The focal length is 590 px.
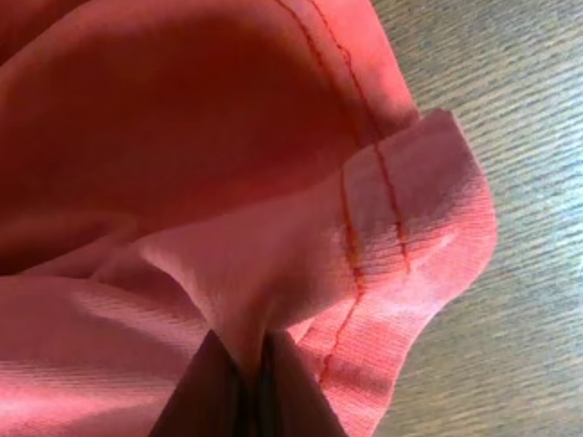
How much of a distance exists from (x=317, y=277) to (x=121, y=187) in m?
0.08

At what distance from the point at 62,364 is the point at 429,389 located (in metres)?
0.12

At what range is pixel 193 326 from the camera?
171mm

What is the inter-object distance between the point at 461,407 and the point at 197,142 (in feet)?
0.42

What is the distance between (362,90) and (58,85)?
0.09m

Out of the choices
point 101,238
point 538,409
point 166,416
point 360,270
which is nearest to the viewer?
point 166,416

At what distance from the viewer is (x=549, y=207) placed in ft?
0.58

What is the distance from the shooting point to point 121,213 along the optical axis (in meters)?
0.18

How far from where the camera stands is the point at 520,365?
0.653 feet

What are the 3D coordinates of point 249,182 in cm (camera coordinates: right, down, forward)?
(-1.3, -1.1, 17.3)

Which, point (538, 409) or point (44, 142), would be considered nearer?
point (44, 142)

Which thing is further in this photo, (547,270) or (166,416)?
(547,270)

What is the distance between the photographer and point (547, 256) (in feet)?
0.60

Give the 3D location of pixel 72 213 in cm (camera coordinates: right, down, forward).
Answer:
(-6.9, -0.2, 18.0)

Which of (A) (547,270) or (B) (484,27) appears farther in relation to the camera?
(A) (547,270)

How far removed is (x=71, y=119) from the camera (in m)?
0.17

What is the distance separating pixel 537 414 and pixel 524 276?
53 mm

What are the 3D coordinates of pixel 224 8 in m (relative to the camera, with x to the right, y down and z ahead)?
(-0.018, -0.057, 0.154)

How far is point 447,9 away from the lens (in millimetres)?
157

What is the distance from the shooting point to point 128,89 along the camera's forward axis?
0.17 meters

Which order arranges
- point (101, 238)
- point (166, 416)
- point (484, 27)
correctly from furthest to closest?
point (101, 238), point (484, 27), point (166, 416)

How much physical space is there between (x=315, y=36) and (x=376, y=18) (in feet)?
0.06

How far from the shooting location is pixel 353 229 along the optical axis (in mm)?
126
